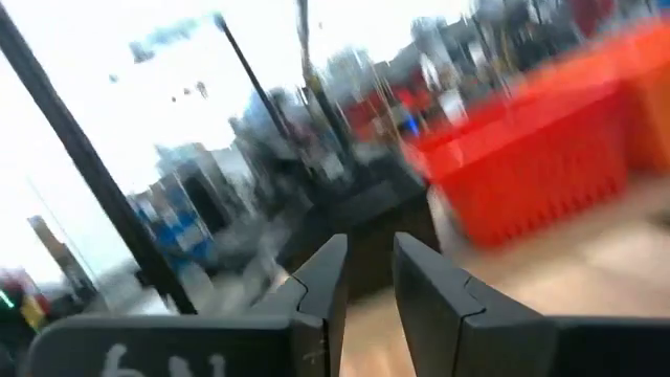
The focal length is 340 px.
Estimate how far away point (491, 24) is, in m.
3.319
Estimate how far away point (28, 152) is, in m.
2.359
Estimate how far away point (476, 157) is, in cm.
20.1
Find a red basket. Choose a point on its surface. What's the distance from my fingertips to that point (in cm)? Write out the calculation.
Where the fingertips would meet: at (368, 247), depth ≈ 10.9 cm
Red basket: at (527, 169), depth ≈ 20.3 cm
Forward = object depth − fingertip depth = 20.3 − 10.9 = 9.4 cm
Right of the fingertips ≈ 10.5 cm
Down from the fingertips ≈ -3.1 cm
Total distance = √(forward² + right² + down²) = √(9.4² + 10.5² + (-3.1)²) = 14.4 cm
